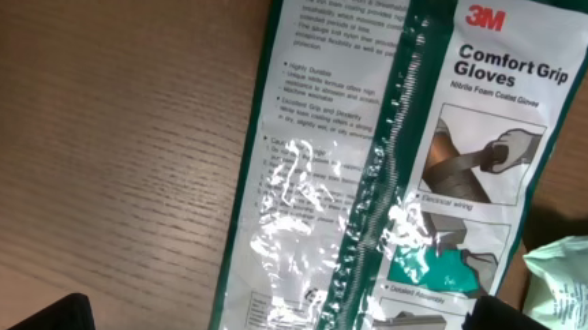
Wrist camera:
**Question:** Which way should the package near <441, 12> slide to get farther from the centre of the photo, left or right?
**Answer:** right

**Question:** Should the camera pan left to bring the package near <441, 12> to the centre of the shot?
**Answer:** no

